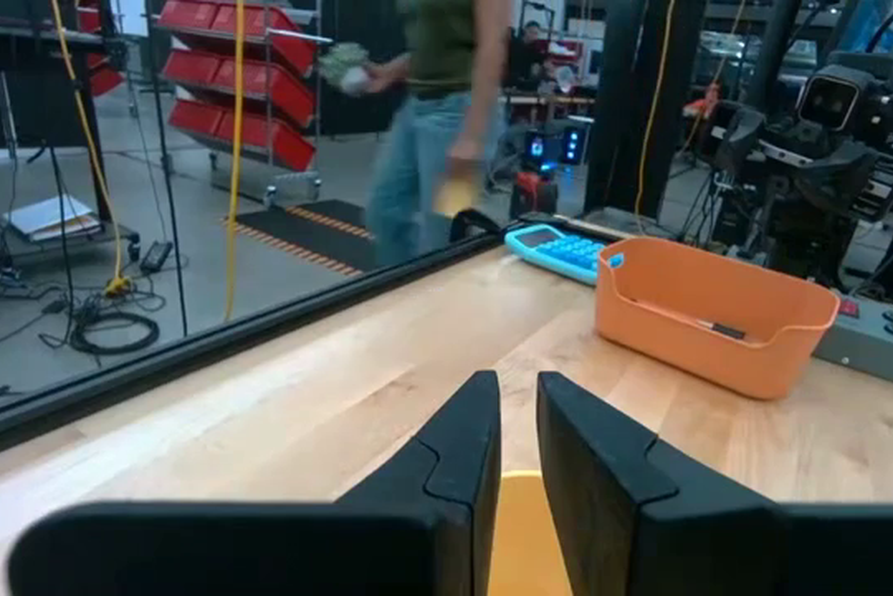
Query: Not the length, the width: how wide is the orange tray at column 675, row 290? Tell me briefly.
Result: Best guess: 7.3 inches.
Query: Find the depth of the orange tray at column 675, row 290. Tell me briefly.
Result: I'd say 22.4 inches.
